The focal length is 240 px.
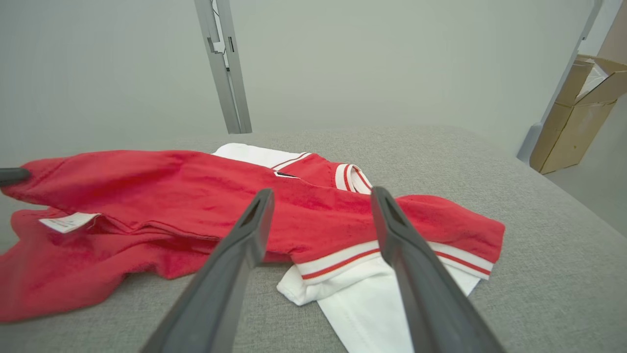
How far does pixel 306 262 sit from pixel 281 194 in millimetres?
73

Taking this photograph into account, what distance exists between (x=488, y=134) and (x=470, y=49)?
29.7 cm

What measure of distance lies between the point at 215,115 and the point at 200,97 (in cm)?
6.3

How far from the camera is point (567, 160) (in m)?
1.002

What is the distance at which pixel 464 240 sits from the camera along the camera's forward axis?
0.641 ft

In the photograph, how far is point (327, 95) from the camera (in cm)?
69.7

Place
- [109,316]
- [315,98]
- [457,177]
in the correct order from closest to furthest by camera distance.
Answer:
[109,316] < [457,177] < [315,98]

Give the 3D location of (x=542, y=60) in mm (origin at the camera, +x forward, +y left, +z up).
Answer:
(667, -660, 336)

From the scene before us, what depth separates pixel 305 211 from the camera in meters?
0.210

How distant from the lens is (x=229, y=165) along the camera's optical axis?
0.254 metres

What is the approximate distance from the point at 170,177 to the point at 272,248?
14.3 centimetres

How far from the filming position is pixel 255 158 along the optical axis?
1.112 feet

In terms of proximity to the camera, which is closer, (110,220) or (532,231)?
(110,220)

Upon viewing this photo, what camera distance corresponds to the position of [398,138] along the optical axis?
41.7 centimetres

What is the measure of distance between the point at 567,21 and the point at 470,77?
285mm

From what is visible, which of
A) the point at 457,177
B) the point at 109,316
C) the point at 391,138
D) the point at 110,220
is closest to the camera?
the point at 109,316

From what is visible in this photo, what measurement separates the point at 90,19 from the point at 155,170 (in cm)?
62.9

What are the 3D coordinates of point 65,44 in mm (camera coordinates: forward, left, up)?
(585, 637, 339)

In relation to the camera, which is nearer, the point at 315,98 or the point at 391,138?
the point at 391,138

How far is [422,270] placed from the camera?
69 millimetres

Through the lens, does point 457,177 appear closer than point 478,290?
No

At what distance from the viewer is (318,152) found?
365 millimetres

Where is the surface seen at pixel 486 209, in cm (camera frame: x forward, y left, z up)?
(26.3, -19.0, -3.6)
